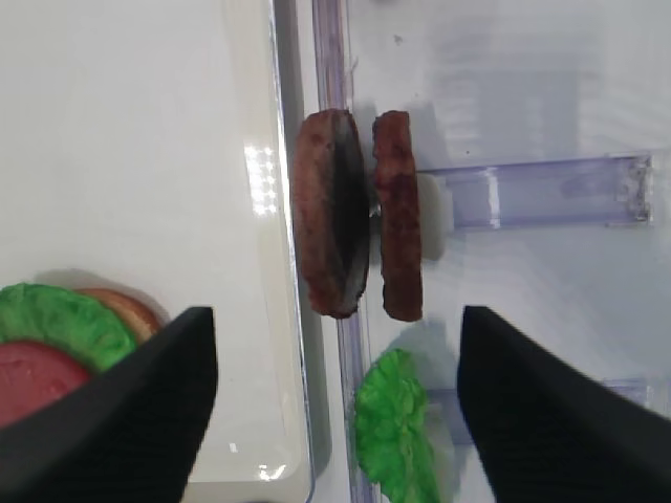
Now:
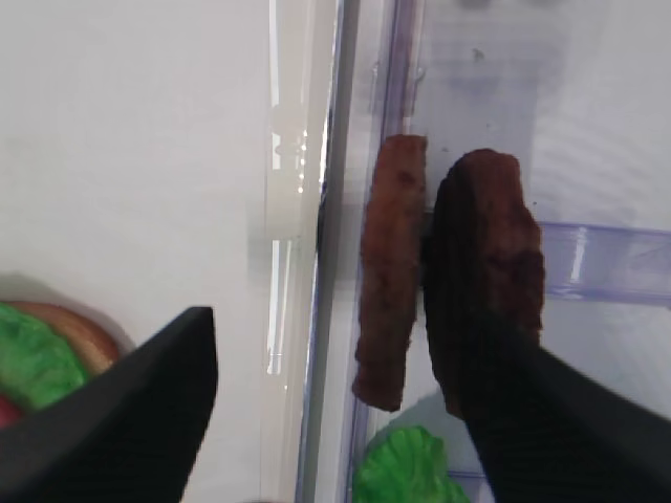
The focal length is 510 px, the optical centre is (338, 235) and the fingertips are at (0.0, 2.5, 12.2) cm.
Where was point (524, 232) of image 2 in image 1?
[400, 162]
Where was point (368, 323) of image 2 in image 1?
[300, 247]
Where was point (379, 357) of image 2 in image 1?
[313, 272]
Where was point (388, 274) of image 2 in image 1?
[306, 207]
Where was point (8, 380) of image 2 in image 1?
[75, 346]
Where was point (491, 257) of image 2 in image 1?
[377, 183]
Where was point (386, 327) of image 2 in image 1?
[312, 247]
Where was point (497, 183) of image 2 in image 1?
[386, 132]
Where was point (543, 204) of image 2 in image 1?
[474, 153]
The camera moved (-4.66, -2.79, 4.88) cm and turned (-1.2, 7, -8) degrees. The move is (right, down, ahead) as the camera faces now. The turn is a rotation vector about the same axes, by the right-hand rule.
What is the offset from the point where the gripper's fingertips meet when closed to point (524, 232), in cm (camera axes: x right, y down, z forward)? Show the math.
In image 1: (400, 162)
Lens distortion: small
With the camera's turn undone = (400, 162) rotated by (1.2, -7, 8) degrees = (348, 157)
Shift in x = 348 − 524 = -176 px
Pixels from centre = 348 − 338 = 10 px
Depth = (focal length × move right − pixels from centre × move ahead) / shift = (510 × (-4.66) − 10 × 4.88) / (-176) = (-2376.6 − 48.8) / (-176) = -2425.4 / (-176) = 13.8 cm
Right of the camera = (x − centre x) × depth / focal length = (524 − 338) × 13.8 / 510 = 5.0 cm
Down from the camera = (y − centre y) × depth / focal length = (232 − 235) × 13.8 / 510 = -0.1 cm
Offset = (right, down, depth) − fingertips = (5.0, -0.1, 13.8) − (0.0, 2.5, 12.2) = (5.0, -2.6, 1.6) cm
Would closing now pinch that exact spot? no
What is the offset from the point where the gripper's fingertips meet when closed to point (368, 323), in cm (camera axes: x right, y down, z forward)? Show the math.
In image 1: (300, 247)
Lens distortion: small
With the camera's turn undone = (300, 247) rotated by (1.2, -7, 8) degrees = (236, 227)
Shift in x = 236 − 368 = -132 px
Pixels from centre = 236 − 338 = -102 px
Depth = (focal length × move right − pixels from centre × move ahead) / shift = (510 × (-4.66) − (-102) × 4.88) / (-132) = (-2376.6 − (-497.76)) / (-132) = -1878.84 / (-132) = 14.2 cm
Right of the camera = (x − centre x) × depth / focal length = (368 − 338) × 14.2 / 510 = 0.8 cm
Down from the camera = (y − centre y) × depth / focal length = (323 − 235) × 14.2 / 510 = 2.5 cm
Offset = (right, down, depth) − fingertips = (0.8, 2.5, 14.2) − (0.0, 2.5, 12.2) = (0.8, 0.0, 2.0) cm
Would closing now pinch that exact spot? no
